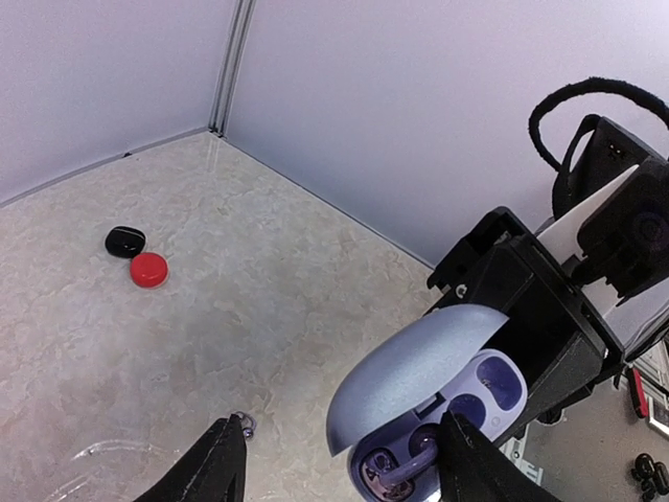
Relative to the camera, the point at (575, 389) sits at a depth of 0.114 metres.
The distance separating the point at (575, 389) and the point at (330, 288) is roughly 0.414 metres.
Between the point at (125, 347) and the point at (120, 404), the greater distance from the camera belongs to the point at (125, 347).
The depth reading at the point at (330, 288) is 0.516 metres.
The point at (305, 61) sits 0.659 metres from the camera.
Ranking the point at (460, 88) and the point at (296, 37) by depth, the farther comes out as the point at (296, 37).
